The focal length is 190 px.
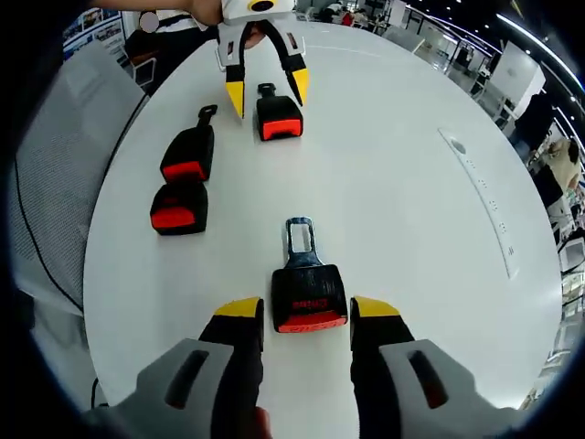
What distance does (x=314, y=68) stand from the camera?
13.16 inches

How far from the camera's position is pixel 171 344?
10.8 cm

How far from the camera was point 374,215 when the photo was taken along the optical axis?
18.0cm

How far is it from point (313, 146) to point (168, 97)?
0.34 m

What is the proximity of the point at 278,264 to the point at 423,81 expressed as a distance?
0.73 meters

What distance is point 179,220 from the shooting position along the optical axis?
0.14 m

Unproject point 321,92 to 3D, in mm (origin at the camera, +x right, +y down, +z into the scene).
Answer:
(38, -216, 281)

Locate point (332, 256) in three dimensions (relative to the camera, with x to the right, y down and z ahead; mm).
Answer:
(28, 31, 158)

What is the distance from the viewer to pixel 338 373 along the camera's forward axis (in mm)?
112

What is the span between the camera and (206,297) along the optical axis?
5.22 inches

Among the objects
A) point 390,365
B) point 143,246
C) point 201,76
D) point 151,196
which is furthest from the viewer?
point 201,76

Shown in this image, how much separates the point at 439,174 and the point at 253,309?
0.939 feet

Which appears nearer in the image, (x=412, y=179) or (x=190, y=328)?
(x=190, y=328)

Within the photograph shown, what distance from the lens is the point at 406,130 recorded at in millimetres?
262

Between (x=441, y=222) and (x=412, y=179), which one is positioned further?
(x=412, y=179)

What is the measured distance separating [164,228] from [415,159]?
1.010ft

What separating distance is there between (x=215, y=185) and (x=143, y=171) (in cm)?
11.9

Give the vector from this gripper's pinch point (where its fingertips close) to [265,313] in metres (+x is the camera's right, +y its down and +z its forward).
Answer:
(-0.029, 0.009, 0.007)

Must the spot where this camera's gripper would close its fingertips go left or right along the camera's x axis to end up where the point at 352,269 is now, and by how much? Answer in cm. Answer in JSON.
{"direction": "right", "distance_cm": 4.0}

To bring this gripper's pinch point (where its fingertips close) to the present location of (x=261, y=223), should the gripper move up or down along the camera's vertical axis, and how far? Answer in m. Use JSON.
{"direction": "up", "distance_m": 0.058}

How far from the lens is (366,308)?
88mm

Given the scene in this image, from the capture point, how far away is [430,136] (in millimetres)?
268

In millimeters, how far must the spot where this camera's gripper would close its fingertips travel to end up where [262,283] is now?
38

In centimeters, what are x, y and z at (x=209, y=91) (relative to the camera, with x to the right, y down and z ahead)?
(-16.7, -23.7, 27.7)

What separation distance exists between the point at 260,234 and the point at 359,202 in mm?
100

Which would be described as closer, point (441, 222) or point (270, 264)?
point (270, 264)

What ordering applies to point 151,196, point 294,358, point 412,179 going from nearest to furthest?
point 294,358 < point 151,196 < point 412,179
